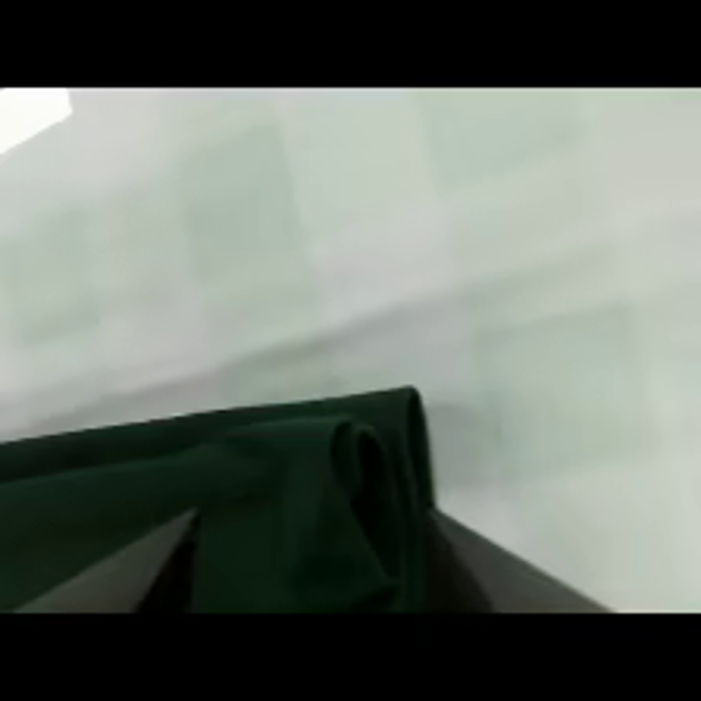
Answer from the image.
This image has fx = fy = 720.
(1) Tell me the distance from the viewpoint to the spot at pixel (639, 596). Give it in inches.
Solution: 7.3 in
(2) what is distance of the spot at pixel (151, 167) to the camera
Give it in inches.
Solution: 9.1 in
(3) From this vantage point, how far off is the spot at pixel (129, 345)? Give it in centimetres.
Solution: 24.1 cm
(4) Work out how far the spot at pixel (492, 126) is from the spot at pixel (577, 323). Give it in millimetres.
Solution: 56 mm
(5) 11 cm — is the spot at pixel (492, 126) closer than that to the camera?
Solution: No
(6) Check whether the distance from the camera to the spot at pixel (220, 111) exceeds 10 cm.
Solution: Yes
